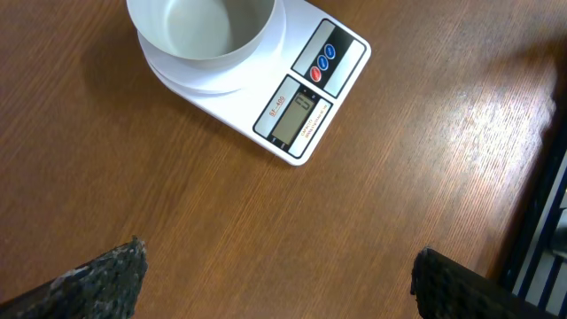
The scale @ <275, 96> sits 8 inches from the gripper's fingertips.
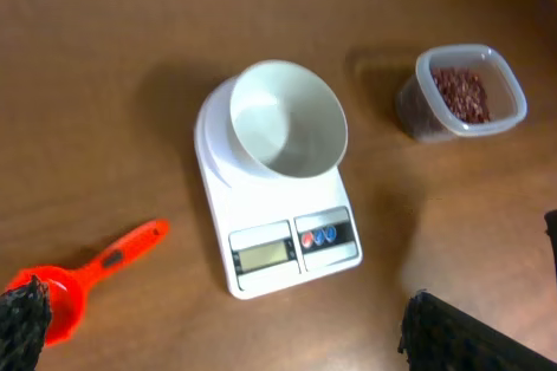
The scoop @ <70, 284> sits 10 inches from the gripper's fingertips.
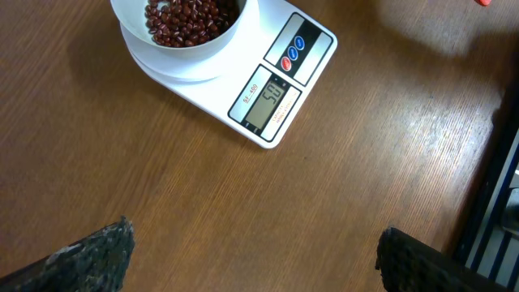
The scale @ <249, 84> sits 8 inches from the gripper's fingertips.
